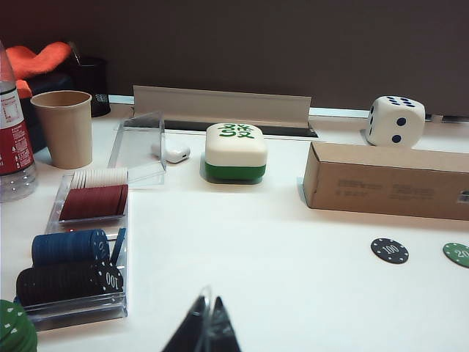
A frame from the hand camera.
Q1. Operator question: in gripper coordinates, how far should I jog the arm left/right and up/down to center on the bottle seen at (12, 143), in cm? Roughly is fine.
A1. 25 cm left / 7 cm down

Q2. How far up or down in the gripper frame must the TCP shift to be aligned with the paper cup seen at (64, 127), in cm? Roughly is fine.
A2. 8 cm down

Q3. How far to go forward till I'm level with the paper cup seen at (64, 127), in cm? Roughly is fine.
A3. 35 cm

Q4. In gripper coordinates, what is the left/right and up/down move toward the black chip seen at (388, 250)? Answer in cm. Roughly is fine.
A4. 17 cm right / 17 cm down

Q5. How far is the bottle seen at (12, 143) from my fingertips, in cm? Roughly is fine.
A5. 37 cm

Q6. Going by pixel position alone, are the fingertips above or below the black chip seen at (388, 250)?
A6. below

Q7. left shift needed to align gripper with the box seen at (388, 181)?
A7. no

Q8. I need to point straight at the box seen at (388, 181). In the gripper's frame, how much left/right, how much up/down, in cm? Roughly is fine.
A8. 19 cm right / 12 cm down

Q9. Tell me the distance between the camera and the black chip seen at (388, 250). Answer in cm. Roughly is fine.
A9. 36 cm

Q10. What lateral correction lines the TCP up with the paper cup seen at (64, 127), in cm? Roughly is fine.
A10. 22 cm left

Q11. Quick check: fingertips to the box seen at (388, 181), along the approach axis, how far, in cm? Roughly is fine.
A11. 29 cm

